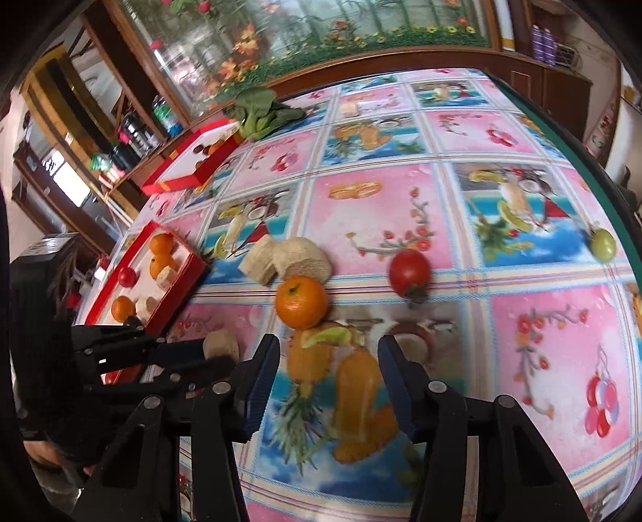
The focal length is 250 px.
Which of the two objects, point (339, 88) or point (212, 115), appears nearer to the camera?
point (339, 88)

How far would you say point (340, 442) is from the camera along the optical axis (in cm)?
12.0

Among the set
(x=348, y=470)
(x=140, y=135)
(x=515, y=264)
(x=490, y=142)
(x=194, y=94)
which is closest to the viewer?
(x=348, y=470)

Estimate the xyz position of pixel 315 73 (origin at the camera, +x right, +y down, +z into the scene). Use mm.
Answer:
(-57, -983, 896)

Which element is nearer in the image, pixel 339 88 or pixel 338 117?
pixel 338 117

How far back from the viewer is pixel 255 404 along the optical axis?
0.075 m

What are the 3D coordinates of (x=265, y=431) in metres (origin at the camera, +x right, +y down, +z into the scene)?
(-0.041, 0.101, 0.136)

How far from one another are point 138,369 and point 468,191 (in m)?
0.368

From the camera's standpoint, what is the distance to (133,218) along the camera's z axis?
169.2cm

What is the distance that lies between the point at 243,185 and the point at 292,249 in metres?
0.199

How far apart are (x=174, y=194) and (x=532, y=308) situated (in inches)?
22.49

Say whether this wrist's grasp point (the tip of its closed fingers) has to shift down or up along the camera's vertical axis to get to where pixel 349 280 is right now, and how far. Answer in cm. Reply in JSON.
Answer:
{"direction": "up", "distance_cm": 3.4}

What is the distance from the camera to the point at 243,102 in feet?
1.131

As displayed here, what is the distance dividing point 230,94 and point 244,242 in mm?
1327

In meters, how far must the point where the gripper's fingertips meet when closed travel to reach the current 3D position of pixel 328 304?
0.037

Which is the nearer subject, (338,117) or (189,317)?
(189,317)

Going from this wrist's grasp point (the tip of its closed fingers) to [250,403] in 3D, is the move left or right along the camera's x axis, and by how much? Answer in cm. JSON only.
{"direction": "left", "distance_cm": 2.7}

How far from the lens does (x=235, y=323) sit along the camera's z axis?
0.626 feet

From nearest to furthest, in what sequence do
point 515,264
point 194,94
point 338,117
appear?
point 515,264
point 338,117
point 194,94

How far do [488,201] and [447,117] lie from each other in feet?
0.600

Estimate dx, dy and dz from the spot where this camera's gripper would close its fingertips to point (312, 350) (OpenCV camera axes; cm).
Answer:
(-1.1, 1.2, 2.9)

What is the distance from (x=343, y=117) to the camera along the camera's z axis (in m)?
0.340

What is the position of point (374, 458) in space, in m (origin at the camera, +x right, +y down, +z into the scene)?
(0.026, 0.101, 0.108)

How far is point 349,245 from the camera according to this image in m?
0.196

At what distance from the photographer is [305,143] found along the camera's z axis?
320 millimetres

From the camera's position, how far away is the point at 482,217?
0.552 ft

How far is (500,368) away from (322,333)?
118 mm
